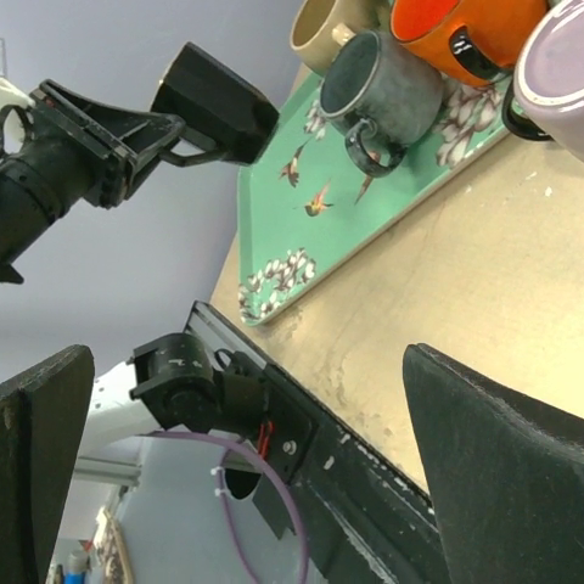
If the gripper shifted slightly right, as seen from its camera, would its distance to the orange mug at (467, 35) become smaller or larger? Smaller.
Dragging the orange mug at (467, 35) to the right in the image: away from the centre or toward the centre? Away from the centre.
